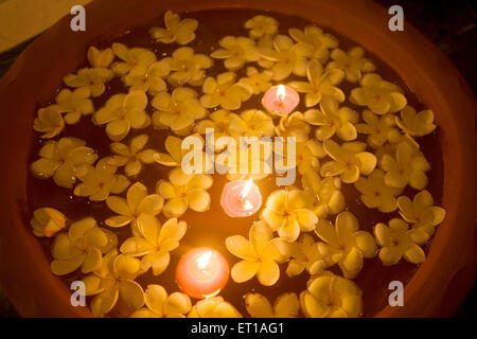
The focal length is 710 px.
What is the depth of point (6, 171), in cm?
64.1
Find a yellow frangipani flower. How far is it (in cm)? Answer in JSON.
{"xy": [346, 243], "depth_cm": 62.7}
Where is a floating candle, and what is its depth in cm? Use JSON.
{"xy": [201, 272], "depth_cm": 60.6}
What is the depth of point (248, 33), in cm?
74.4
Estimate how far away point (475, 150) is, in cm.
66.0
